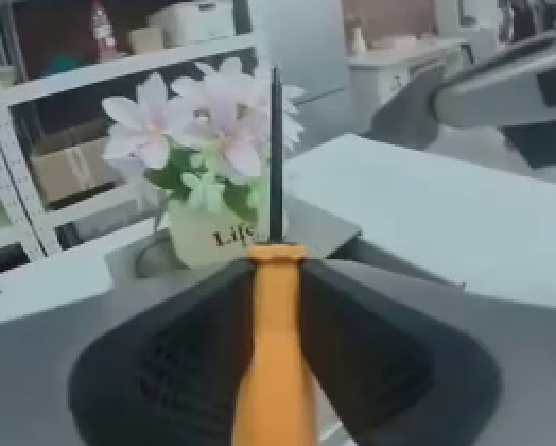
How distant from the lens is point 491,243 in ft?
1.170

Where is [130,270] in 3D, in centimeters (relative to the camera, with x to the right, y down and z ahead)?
(-15.7, 5.8, 34.3)

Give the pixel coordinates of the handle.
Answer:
[272, 383]

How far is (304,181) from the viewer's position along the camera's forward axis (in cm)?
56.7

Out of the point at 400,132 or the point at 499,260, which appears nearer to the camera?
the point at 499,260

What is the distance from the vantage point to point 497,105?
0.143m

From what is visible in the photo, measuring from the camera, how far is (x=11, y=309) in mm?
365

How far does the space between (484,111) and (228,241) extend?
239mm

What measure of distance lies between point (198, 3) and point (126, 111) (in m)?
0.970

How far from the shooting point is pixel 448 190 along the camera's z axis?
461 millimetres

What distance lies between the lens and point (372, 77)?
1.782m

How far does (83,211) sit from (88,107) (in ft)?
2.363

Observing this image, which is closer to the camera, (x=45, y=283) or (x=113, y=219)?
(x=45, y=283)

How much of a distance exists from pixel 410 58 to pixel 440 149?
0.821m

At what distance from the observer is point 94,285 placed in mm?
402

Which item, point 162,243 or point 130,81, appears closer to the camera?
point 162,243

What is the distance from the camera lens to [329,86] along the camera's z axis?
1.473 meters

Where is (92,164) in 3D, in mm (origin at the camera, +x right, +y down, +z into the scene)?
(-603, -158, 948)
